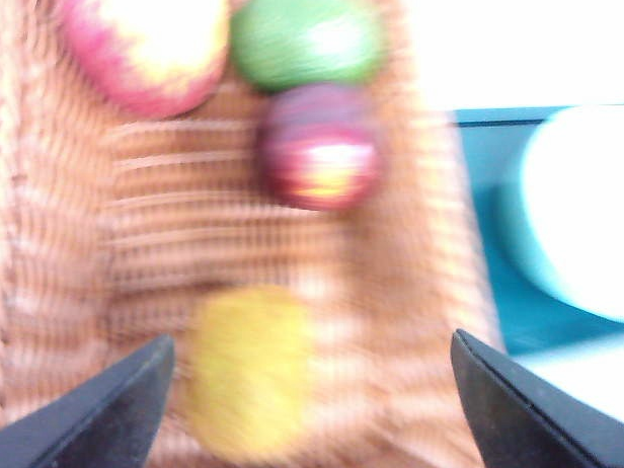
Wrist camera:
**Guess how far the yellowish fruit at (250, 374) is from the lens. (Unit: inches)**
6.7

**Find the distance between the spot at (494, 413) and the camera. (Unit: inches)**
3.8

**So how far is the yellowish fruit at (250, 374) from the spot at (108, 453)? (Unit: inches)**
3.2

